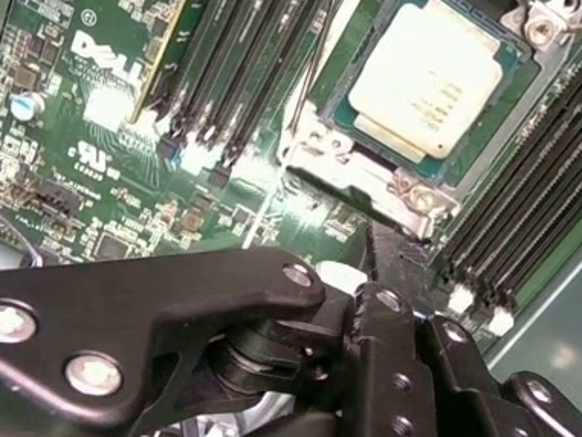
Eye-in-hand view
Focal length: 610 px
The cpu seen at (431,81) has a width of 4 cm.
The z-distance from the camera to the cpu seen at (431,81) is 21 cm.
